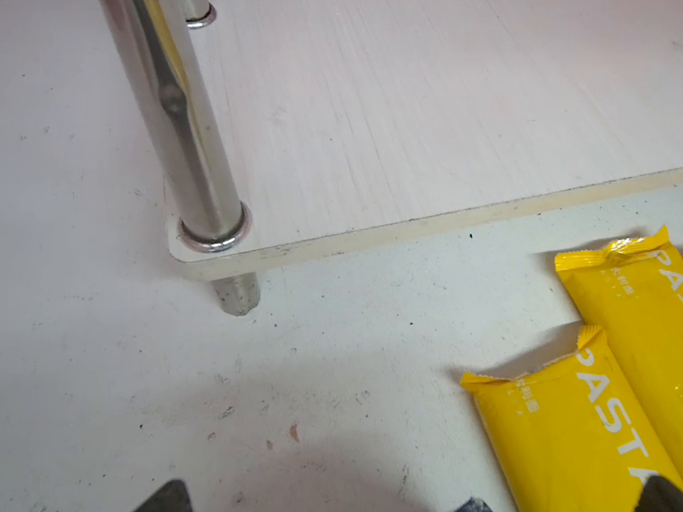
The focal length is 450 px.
Prompt: What's the distance between pixel 279,511 and pixel 113,316 (cm)? Tell me briefly.
Response: ~13.4 cm

Prompt: What's the distance between pixel 520,303 and pixel 471,6 (cm)? Tell me briefly.
Response: ~21.3 cm

Prompt: What's the distance between pixel 528,54 and pixel 437,219 (cm)? Tell me briefly.
Response: ~15.9 cm

Prompt: Guess how far pixel 471,6 is from the lens. Answer in cm. Tell me briefly.
Response: 32.7 cm, roughly.

Prompt: the depth at pixel 437,219 (cm)? Tell me briefly.
Response: It's roughly 22.5 cm from the lens.

